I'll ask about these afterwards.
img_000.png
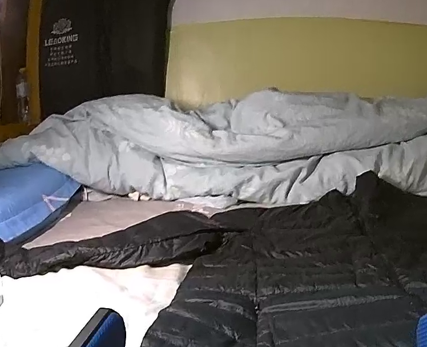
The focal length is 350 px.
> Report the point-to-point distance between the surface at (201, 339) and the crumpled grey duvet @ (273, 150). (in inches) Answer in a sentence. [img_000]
A string stretched from the surface at (201, 339) to the crumpled grey duvet @ (273, 150) would measure 23.1 in.
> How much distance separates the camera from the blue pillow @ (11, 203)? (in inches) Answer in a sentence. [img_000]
The distance from the camera to the blue pillow @ (11, 203) comes out to 25.9 in.
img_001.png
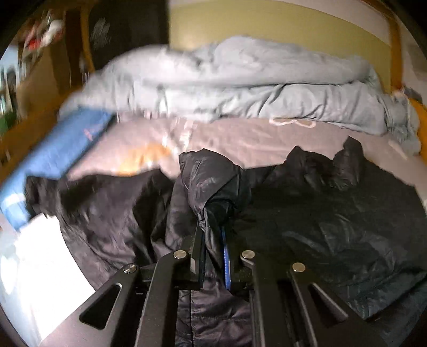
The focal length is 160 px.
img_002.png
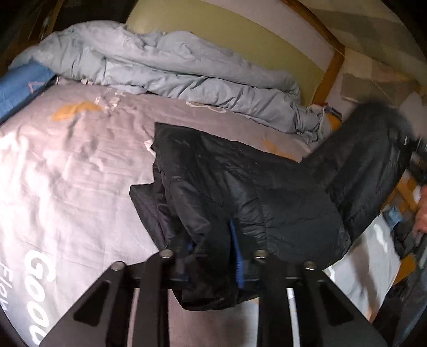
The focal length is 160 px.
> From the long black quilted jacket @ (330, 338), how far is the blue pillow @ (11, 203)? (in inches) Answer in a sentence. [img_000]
The segment joining the long black quilted jacket @ (330, 338) and the blue pillow @ (11, 203) has a length of 26.2 in.
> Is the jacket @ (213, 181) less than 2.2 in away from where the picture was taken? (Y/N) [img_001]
N.
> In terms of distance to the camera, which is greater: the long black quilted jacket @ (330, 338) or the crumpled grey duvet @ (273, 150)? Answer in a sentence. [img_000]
Comparing the crumpled grey duvet @ (273, 150) and the long black quilted jacket @ (330, 338), the more distant object is the crumpled grey duvet.
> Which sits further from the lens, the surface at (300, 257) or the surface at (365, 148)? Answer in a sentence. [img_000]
When the surface at (365, 148) and the surface at (300, 257) are compared by camera distance, the farther is the surface at (365, 148).
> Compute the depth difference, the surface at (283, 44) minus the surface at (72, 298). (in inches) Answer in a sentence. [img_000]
The range offset of the surface at (283, 44) beyond the surface at (72, 298) is 29.1 in.
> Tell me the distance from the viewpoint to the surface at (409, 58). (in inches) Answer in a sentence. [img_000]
The surface at (409, 58) has a depth from the camera of 42.7 in.
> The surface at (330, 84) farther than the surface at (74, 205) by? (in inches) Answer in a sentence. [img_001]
From the camera, the surface at (330, 84) is more distant than the surface at (74, 205) by 7.1 in.
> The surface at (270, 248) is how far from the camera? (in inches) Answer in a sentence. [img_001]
The range from the camera to the surface at (270, 248) is 6.3 in.
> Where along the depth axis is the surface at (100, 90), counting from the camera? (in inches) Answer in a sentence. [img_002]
The camera is separated from the surface at (100, 90) by 14.9 in.
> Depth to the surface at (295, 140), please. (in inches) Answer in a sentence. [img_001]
Relative to the camera, the surface at (295, 140) sits at a depth of 14.3 in.
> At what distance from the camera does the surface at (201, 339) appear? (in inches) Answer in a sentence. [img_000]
The distance from the camera to the surface at (201, 339) is 11.4 in.
